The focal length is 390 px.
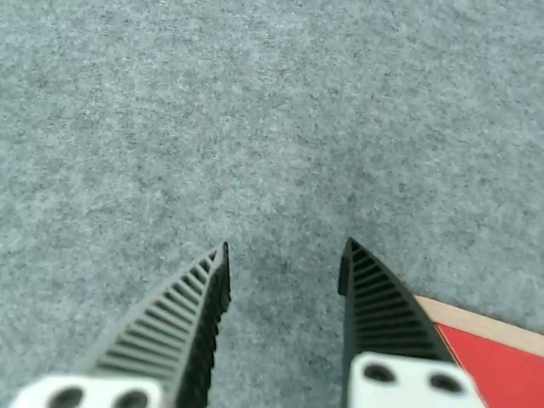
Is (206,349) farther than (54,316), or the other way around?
(54,316)

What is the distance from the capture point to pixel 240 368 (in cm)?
15.6

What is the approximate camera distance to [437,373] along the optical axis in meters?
0.074

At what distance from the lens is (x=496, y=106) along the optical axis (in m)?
0.205

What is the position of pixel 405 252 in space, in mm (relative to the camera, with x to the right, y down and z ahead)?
(64, 24, 176)

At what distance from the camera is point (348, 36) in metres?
0.211

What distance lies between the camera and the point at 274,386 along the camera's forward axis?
6.14 inches

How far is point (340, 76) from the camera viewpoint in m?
0.203

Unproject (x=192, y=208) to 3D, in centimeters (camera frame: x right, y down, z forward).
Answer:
(-3.1, 0.3, 17.1)

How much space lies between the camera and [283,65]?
7.91 inches

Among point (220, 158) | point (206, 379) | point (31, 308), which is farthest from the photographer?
point (220, 158)

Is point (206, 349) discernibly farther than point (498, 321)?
No

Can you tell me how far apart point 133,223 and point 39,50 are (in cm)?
9.8

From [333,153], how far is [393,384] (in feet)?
0.423

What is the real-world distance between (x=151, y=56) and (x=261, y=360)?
0.151 m

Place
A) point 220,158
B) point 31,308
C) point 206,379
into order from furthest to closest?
point 220,158 > point 31,308 > point 206,379

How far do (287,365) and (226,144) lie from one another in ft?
0.331

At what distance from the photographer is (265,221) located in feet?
0.569

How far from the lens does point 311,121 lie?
0.630 feet

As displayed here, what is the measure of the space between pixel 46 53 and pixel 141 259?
0.111m

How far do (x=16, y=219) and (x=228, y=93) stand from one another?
0.109 m

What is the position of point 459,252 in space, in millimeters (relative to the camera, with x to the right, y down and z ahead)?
(90, 24, 178)
